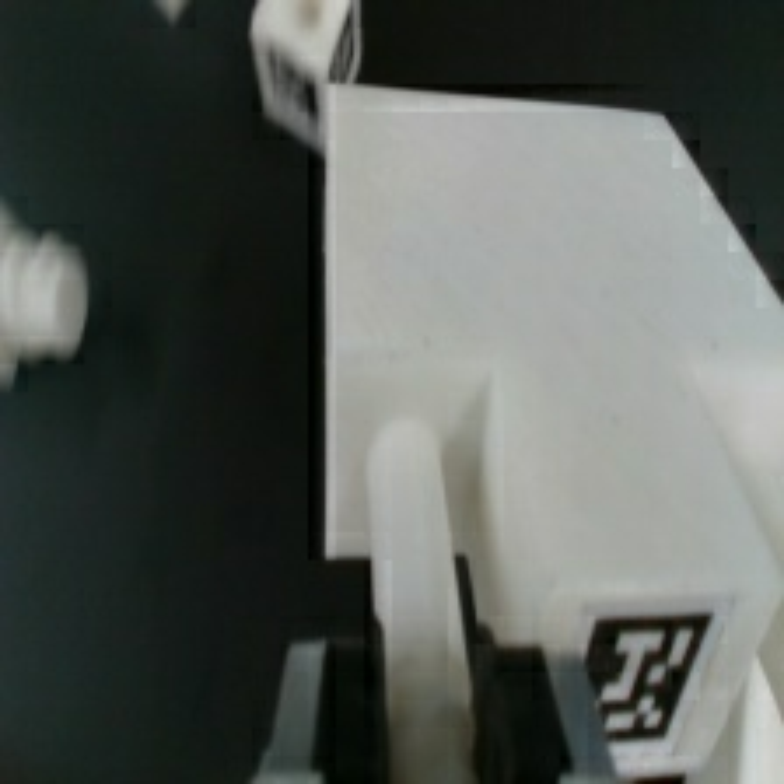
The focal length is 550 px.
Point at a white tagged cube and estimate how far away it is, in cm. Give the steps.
Pixel: (299, 47)
Opposite edges: (260, 75), (355, 75)
Size in pixels = 355 - 260 = 95 px
Physical size: about 3.7 cm
Distance = focal length * physical size / size in pixels = 550 * 3.7 / 95 = 21.4 cm
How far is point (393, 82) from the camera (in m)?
0.230
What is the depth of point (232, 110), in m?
0.225
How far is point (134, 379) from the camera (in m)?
0.205
